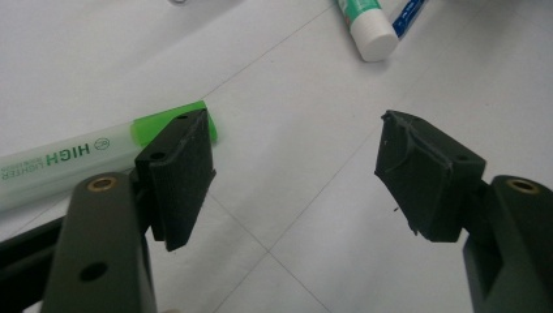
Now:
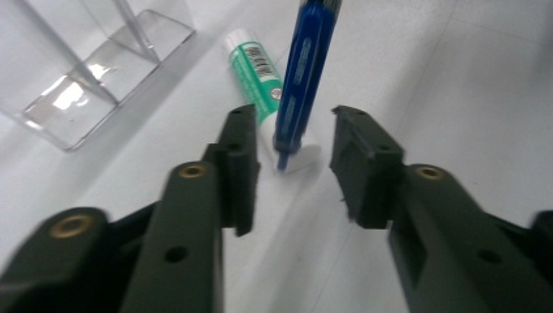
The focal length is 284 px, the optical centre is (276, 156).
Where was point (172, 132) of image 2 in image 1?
[263, 14]
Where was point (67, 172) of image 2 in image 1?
[173, 18]
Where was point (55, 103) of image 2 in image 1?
out of view
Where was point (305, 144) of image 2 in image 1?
[378, 35]
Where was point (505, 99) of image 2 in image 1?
[518, 62]
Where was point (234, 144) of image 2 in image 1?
on the gripper
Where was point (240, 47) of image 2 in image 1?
out of view
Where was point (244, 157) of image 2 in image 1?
on the gripper
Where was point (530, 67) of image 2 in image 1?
[540, 46]
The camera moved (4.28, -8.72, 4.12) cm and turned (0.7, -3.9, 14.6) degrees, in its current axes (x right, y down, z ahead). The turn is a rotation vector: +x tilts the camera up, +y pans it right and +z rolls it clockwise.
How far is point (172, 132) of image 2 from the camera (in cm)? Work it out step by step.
In image 1: (263, 14)
Lens distortion: small
Corrected for the turn = (263, 14) rotated by (-0.7, 3.9, -14.6) degrees = (248, 24)
Disparity in y = 24 − 132 = -108 px
Pixels from centre = 24 − 156 = -132 px
Depth = (focal length × move down − pixels from centre × move ahead) / disparity = (284 × (-8.72) − (-132) × 4.12) / (-108) = (-2476.48 − (-543.84)) / (-108) = -1932.64 / (-108) = 17.9 cm
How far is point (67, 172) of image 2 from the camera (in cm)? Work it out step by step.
In image 1: (173, 18)
Lens distortion: small
Corrected for the turn = (173, 18) rotated by (-0.7, 3.9, -14.6) degrees = (165, 53)
Disparity in y = 53 − 172 = -119 px
Pixels from centre = 53 − 156 = -103 px
Depth = (focal length × move down − pixels from centre × move ahead) / disparity = (284 × (-8.72) − (-103) × 4.12) / (-119) = (-2476.48 − (-424.36)) / (-119) = -2052.12 / (-119) = 17.2 cm
